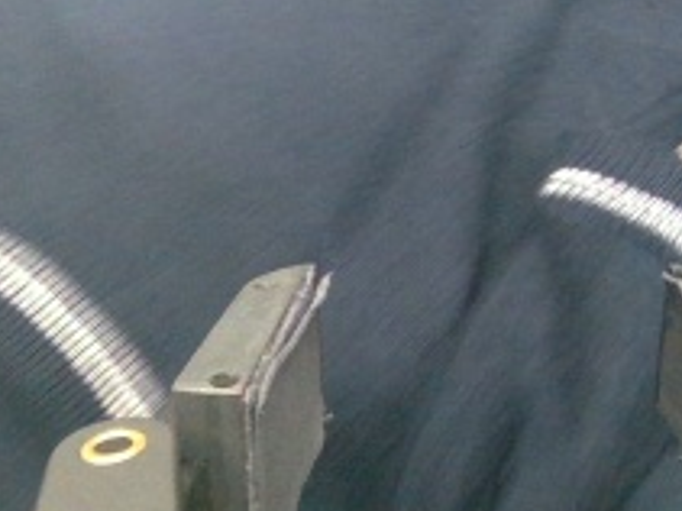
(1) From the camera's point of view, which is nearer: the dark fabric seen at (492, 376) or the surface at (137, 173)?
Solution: dark fabric seen at (492, 376)
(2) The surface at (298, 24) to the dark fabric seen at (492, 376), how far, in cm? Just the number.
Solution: 13.7
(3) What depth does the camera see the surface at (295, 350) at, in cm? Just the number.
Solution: 8.6
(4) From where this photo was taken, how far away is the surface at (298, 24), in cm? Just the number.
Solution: 23.4
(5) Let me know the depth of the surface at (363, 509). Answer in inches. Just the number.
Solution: 5.6
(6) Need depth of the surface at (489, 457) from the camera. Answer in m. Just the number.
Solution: 0.146
